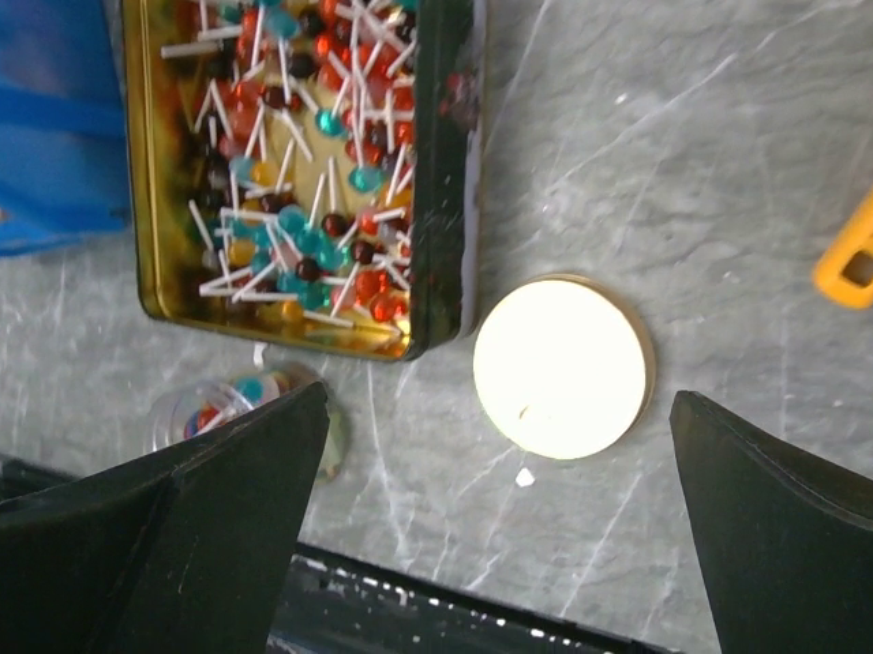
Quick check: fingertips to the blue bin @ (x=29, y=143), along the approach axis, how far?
about 19.0 centimeters
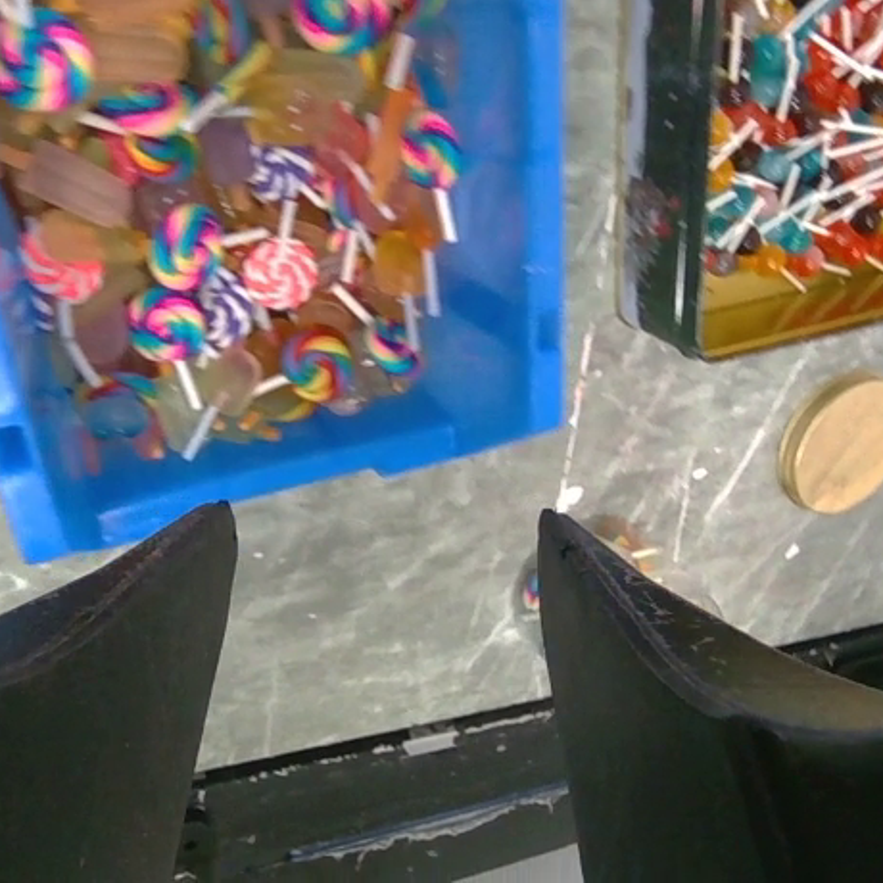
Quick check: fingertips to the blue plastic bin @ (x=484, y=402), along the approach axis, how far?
about 9.8 centimeters
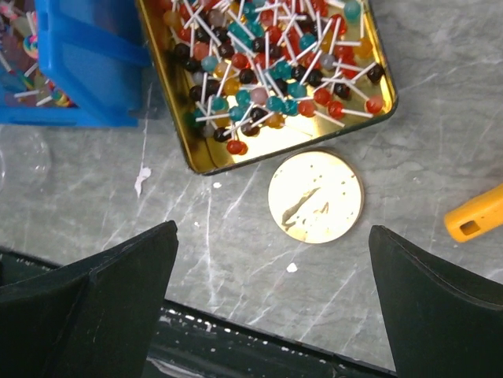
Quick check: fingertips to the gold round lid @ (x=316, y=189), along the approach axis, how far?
about 10.9 centimeters
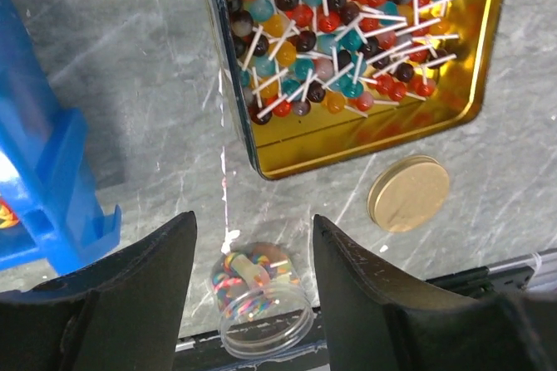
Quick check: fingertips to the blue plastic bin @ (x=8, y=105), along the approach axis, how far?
about 3.6 centimeters
